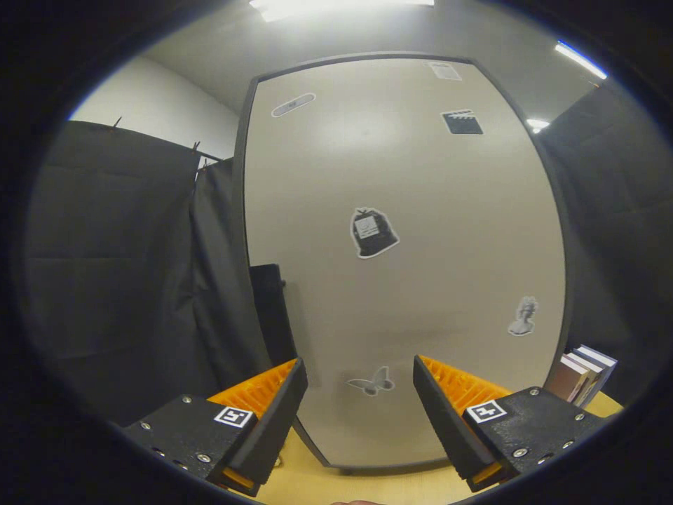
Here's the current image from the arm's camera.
Q: Which lies at the greater depth: the point at (x=243, y=174) or the butterfly at (x=371, y=383)?
A: point at (x=243, y=174)
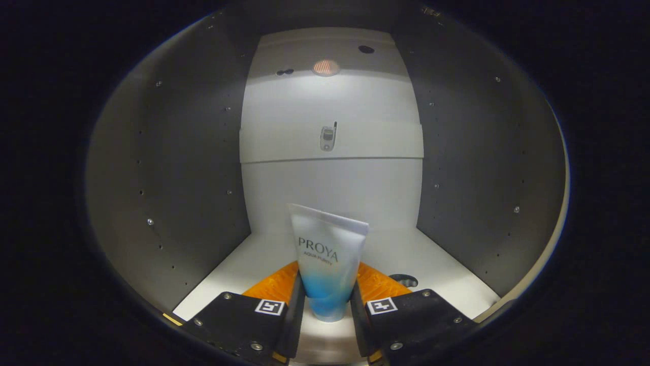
Q: Which lies at the greater depth: the point at (x=280, y=169) or the shelf floor at (x=431, y=265)?
A: point at (x=280, y=169)
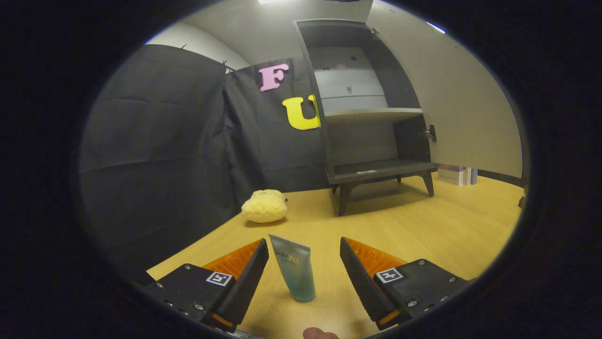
Q: Which lies at the greater depth: the point at (x=402, y=216) or the worktop at (x=423, y=226)?
A: point at (x=402, y=216)
